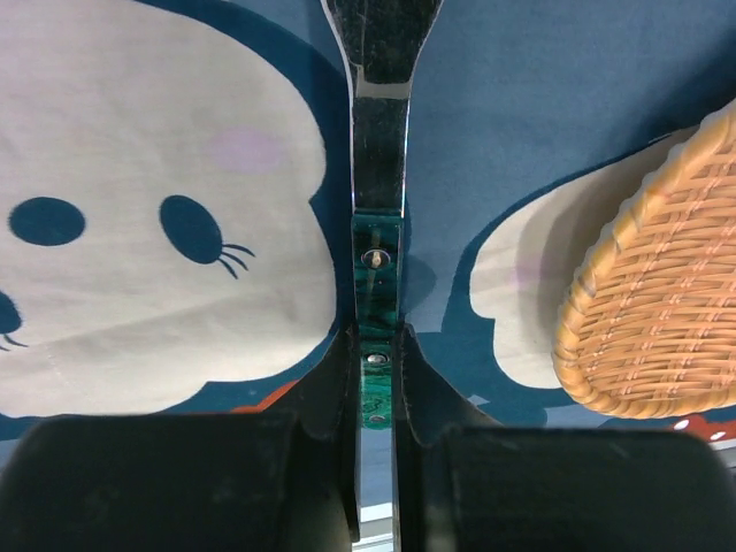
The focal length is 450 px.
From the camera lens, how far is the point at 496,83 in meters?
0.102

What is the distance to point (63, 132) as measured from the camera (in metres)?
0.091

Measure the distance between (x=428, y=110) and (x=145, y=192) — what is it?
0.068 metres

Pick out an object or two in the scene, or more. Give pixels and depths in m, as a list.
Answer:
- green-handled utensil (378, 247): 0.111 m
- mat (541, 104): 0.107 m
- wicker plate (656, 311): 0.163 m

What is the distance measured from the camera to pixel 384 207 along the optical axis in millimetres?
104

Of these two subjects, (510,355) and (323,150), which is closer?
(323,150)

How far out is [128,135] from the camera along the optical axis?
3.70 inches

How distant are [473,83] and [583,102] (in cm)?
3.0

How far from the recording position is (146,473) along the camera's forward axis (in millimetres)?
31

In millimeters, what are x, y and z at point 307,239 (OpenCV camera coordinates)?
(-18, -10, 121)

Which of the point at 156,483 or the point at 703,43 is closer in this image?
the point at 156,483

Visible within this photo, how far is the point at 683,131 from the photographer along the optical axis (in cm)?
11.9

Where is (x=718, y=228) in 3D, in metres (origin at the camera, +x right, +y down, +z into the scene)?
(0.109, -0.015, 0.141)

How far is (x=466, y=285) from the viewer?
5.72 inches

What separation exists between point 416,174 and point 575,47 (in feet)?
0.148

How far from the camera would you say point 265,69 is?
9.1cm

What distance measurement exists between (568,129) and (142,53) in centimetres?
9.8

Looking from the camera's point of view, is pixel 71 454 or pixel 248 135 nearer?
pixel 71 454
